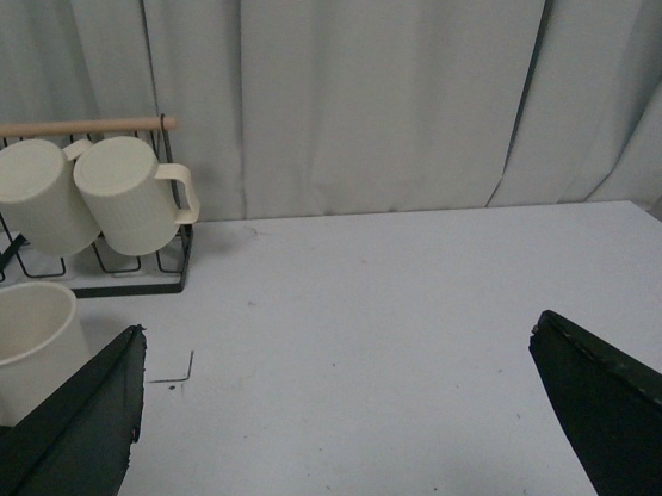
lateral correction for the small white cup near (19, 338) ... Left
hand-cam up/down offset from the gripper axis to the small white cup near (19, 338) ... Down: 21.4 cm
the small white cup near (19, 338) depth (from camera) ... 39.6 cm
